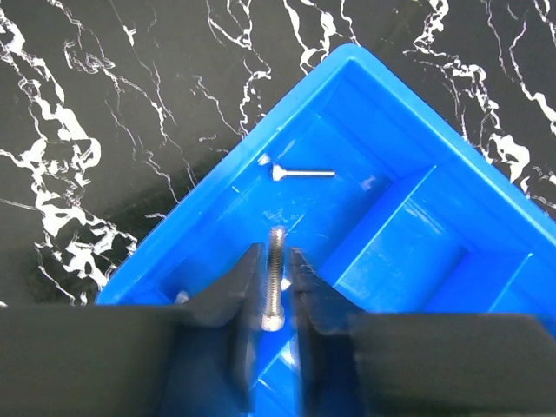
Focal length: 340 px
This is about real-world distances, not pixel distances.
The segment joining the point at column 442, row 110 and the point at column 267, row 172 has a length of 16.2 cm.
The z-distance from the camera to the point at column 240, row 302 is 8.3 cm.
The distance between the lens and the point at column 210, row 310 is 7.6 cm.
The segment joining the point at column 164, row 87 and the point at column 210, row 310 has a length of 23.0 cm.
Checking the point at column 534, row 263 against the point at column 340, row 31, the farther from the camera turns out to be the point at column 340, row 31.
